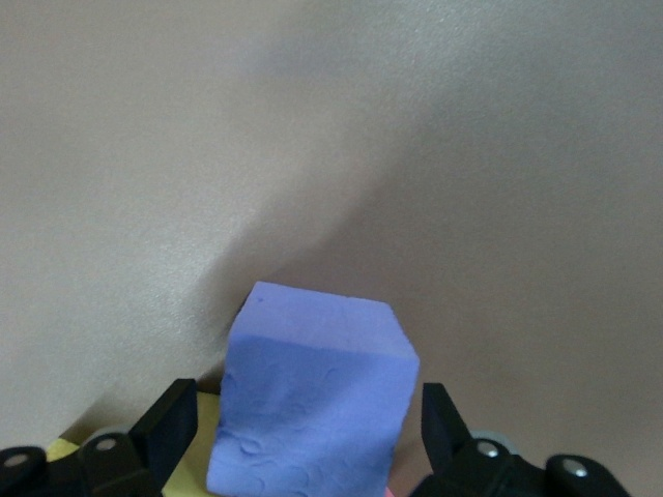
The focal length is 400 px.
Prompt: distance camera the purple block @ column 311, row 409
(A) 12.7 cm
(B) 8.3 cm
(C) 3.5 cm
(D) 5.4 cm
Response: (A) 12.7 cm

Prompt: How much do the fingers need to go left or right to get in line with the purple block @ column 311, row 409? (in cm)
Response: 0.3 cm right

